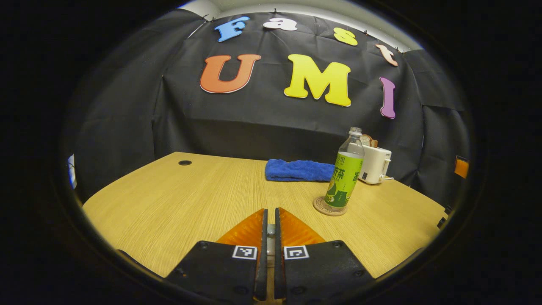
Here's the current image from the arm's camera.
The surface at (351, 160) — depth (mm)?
217 millimetres
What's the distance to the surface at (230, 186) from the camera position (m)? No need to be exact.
0.34 metres
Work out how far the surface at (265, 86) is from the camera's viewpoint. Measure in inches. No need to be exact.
21 inches
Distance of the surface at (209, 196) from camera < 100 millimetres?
no
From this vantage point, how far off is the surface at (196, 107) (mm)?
545 millimetres
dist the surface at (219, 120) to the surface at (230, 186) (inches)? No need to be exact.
15 inches
